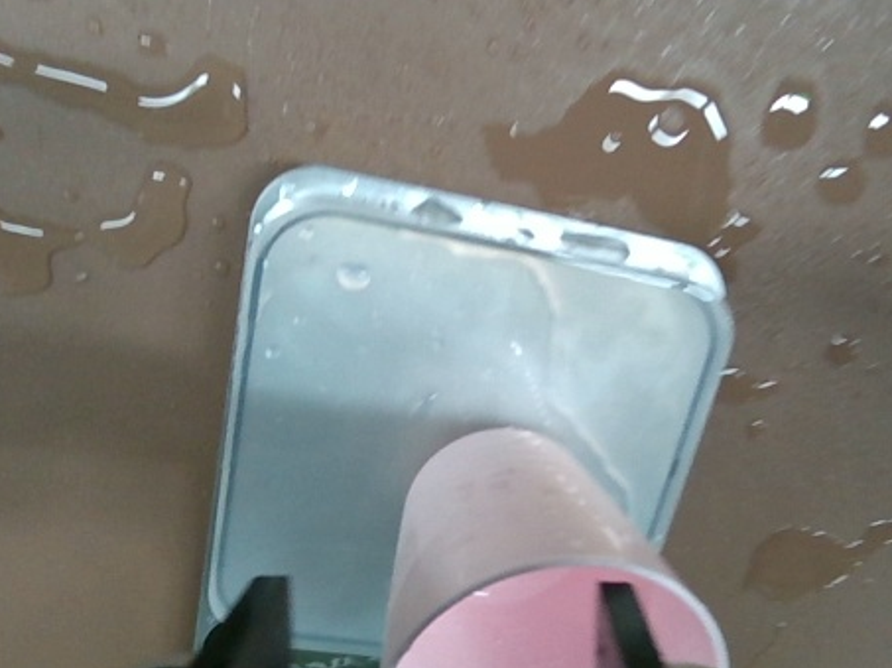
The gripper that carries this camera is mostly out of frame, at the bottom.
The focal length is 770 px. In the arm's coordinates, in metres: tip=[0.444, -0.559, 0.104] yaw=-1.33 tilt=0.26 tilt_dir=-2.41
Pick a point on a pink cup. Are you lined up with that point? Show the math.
Pink cup: pixel (534, 663)
Going straight down, the gripper lands at: (441, 633)
Offset right in the image ~ 0.022 m
Offset up in the image ~ -0.018 m
Image right, in the arm's axes = (cos(yaw), sin(yaw)) = (cos(-1.33), sin(-1.33)) = (0.238, -0.971)
Image up, in the arm's axes = (-sin(yaw), cos(yaw)) = (0.971, 0.238)
Move = offset right * image right + offset up * image up = 0.022 * (0.238, -0.971) + (-0.018) * (0.971, 0.238) = (-0.012, -0.026) m
Target = tip + move = (0.444, -0.559) + (-0.012, -0.026) = (0.432, -0.585) m
Length of the move = sqrt((-0.012)**2 + (-0.026)**2) = 0.029 m
Lined up (within 0.02 m)? 0.029 >= 0.02, so no
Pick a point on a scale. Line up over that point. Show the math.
Scale: pixel (446, 345)
Going straight down, the gripper lands at: (441, 633)
Offset right in the image ~ 0.007 m
Offset up in the image ~ 0.046 m
Image right, in the arm's axes = (cos(yaw), sin(yaw)) = (cos(-1.33), sin(-1.33)) = (0.238, -0.971)
Image up, in the arm's axes = (-sin(yaw), cos(yaw)) = (0.971, 0.238)
Move = offset right * image right + offset up * image up = 0.007 * (0.238, -0.971) + 0.046 * (0.971, 0.238) = (0.046, 0.004) m
Target = tip + move = (0.444, -0.559) + (0.046, 0.004) = (0.490, -0.555) m
Length of the move = sqrt(0.046**2 + 0.004**2) = 0.046 m
Lined up already (within 0.02 m)? 0.046 >= 0.02, so no
